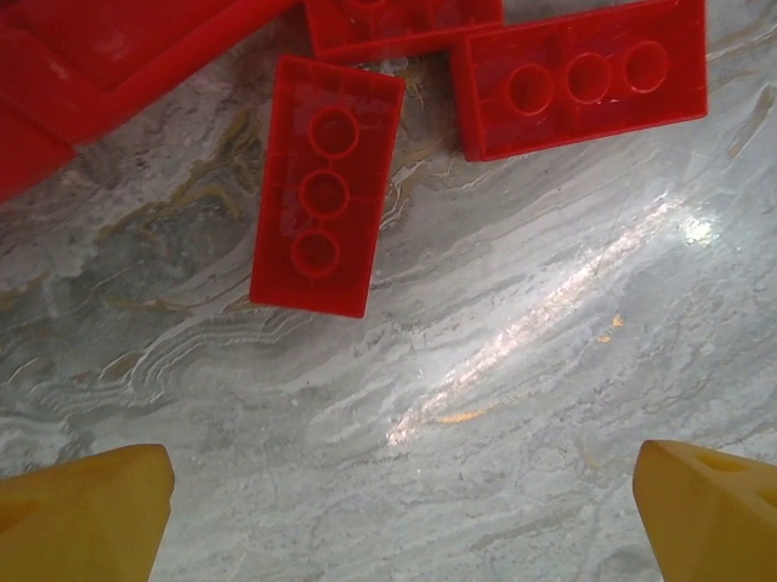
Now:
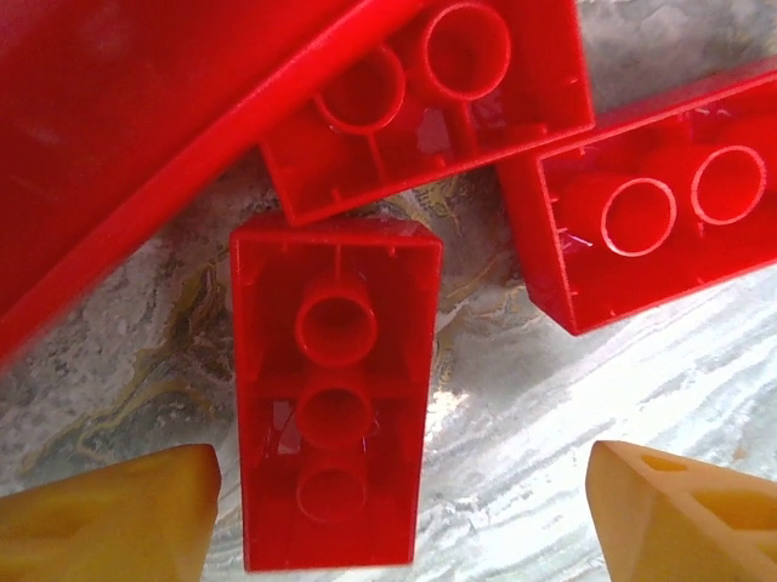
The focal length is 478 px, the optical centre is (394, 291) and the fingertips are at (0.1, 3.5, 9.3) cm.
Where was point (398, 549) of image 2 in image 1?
[353, 305]
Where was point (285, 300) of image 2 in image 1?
[303, 113]
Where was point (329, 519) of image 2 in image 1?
[310, 270]
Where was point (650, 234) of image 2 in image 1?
[537, 102]
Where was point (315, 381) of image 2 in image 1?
[315, 167]
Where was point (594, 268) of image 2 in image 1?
[500, 119]
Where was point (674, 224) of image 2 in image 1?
[552, 98]
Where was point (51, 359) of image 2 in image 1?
[136, 157]
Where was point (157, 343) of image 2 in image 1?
[209, 157]
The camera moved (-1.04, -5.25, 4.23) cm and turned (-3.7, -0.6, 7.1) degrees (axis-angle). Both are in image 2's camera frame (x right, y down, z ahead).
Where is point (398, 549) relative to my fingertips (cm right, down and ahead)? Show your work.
Same point in image 1: (353, 305)
Lens distortion: small
With the camera's turn undone = (353, 305) rotated by (3.7, 0.6, -7.1) degrees = (358, 279)
Parallax in y = 279 − 549 = -270 px
Pixels from centre = 279 − 291 = -12 px
Depth = (focal length × move down − pixels from centre × move ahead) ÷ parallax = (478 × (-5.25) − (-12) × 4.23) ÷ (-270) = (-2509.5 − (-50.76)) ÷ (-270) = -2458.74 ÷ (-270) = 9.1 cm
Right of the camera = (x − centre x) × depth ÷ focal length = (398 − 394) × 9.1 ÷ 478 = 0.1 cm
Down from the camera = (y − centre y) × depth ÷ focal length = (549 − 291) × 9.1 ÷ 478 = 4.9 cm
From the fingertips = (right, down, depth) − fingertips = (0.1, 4.9, 9.1) − (0.1, 3.5, 9.3) = (0.0, 1.4, -0.2) cm
Between the fingers? maybe
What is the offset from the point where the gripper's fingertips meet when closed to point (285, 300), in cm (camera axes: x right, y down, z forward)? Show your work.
Same point in image 1: (303, 113)
Lens distortion: small
With the camera's turn undone = (303, 113) rotated by (3.7, 0.6, -7.1) degrees = (282, 90)
Parallax in y = 90 − 300 = -210 px
Pixels from centre = 90 − 291 = -201 px
Depth = (focal length × move down − pixels from centre × move ahead) ÷ parallax = (478 × (-5.25) − (-201) × 4.23) ÷ (-210) = (-2509.5 − (-850.23)) ÷ (-210) = -1659.27 ÷ (-210) = 7.9 cm
Right of the camera = (x − centre x) × depth ÷ focal length = (285 − 394) × 7.9 ÷ 478 = -1.8 cm
Down from the camera = (y − centre y) × depth ÷ focal length = (300 − 291) × 7.9 ÷ 478 = 0.1 cm
From the fingertips = (right, down, depth) − fingertips = (-1.8, 0.1, 7.9) − (0.1, 3.5, 9.3) = (-1.9, -3.4, -1.4) cm
Between the fingers? no
